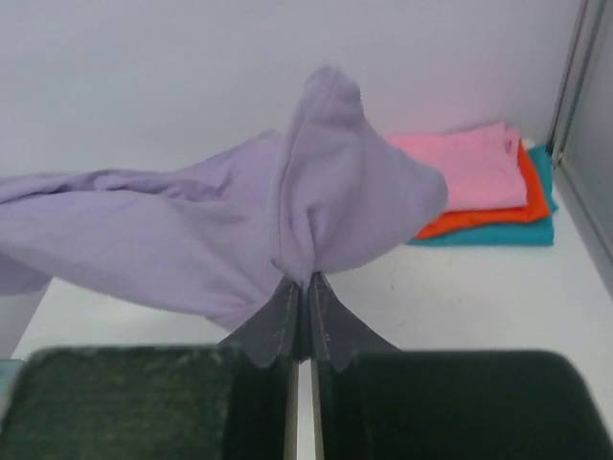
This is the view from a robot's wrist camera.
**Question:** Which lies at a shorter distance from the camera: point column 516, row 396 or point column 214, row 96?
A. point column 214, row 96
B. point column 516, row 396
**Answer:** B.

**Question:** Quick one: depth of point column 148, row 108?
A. 70.6 centimetres
B. 47.8 centimetres
**Answer:** A.

**Question:** depth from camera for point column 209, row 113
A. 70.7 centimetres
B. 148.4 centimetres
C. 33.7 centimetres
D. 16.1 centimetres
**Answer:** A.

**Question:** Quick check: how far is point column 148, row 108 from point column 508, row 198?
A. 97.0 centimetres
B. 66.8 centimetres
C. 140.8 centimetres
D. 46.0 centimetres
**Answer:** B.

